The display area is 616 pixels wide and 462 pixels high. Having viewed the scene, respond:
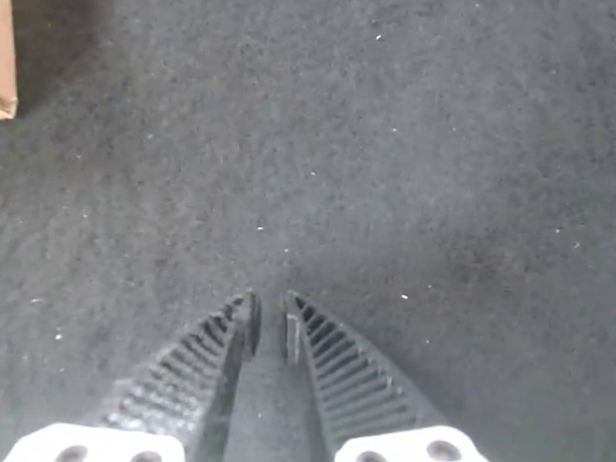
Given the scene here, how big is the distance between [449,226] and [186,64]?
0.096m

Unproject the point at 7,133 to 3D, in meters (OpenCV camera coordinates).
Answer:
(-0.101, -0.033, 0.151)

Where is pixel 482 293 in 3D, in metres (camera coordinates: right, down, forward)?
(0.049, 0.018, 0.129)

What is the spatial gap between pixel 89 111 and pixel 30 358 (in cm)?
8.0

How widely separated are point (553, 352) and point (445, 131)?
6.8 centimetres

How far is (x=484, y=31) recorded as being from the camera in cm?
14.5

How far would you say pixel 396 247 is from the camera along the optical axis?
0.133 m

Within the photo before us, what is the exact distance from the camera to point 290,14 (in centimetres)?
15.0

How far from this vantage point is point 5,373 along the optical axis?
0.444ft

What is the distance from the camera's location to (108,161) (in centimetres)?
14.2

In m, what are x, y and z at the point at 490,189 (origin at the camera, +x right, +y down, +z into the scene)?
(0.052, -0.012, 0.133)

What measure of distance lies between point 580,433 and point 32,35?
0.209m

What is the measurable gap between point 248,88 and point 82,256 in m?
0.072

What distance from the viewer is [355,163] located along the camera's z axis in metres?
0.136

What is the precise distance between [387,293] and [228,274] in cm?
4.7

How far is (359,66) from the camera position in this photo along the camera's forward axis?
14.1 cm

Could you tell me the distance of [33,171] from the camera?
5.74 inches

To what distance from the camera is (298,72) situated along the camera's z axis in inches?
5.55
